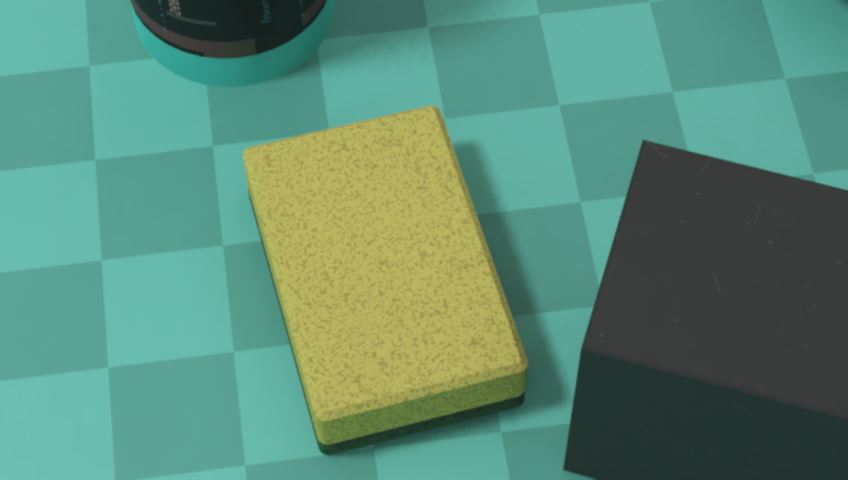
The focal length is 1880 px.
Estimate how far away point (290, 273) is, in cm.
53.0
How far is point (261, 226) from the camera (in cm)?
54.5
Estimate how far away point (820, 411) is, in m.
0.454
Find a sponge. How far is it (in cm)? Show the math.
Pixel: (384, 280)
Edges: (345, 125), (429, 429)
Size in pixels = sqrt((429 - 345)**2 + (429 - 125)**2) = 315 px
Real size ~ 9.4 cm
Distance from the camera = focal length * real size / size in pixels = 1880 * 9.4 / 315 = 56.1 cm
